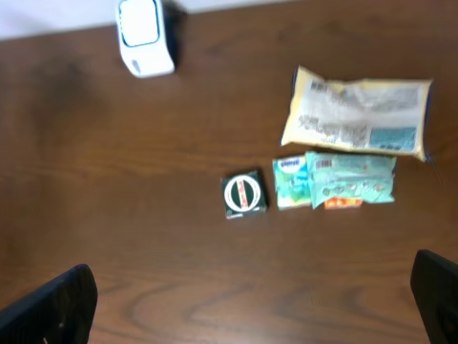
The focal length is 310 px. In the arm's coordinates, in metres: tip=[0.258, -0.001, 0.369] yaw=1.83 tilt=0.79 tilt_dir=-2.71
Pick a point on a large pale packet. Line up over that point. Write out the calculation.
Large pale packet: pixel (359, 116)
Spot straight below the gripper: (291, 283)
Error right in the picture ≈ 0.115 m
Error up in the picture ≈ 0.241 m
Picture right, in the arm's axes = (cos(yaw), sin(yaw)) = (cos(1.83), sin(1.83)) = (-0.256, 0.967)
Picture up, in the arm's axes = (-sin(yaw), cos(yaw)) = (-0.967, -0.256)
Move = error right × picture right + error up × picture up = 0.115 × (-0.256, 0.967) + 0.241 × (-0.967, -0.256) = (-0.262, 0.050) m
Target = tip + move = (0.258, -0.001) + (-0.262, 0.050) = (-0.004, 0.049) m
Distance to move = √((-0.262)² + 0.050²) = 0.267 m
Already lined up (within 0.02 m)? 0.267 ≥ 0.02, so no
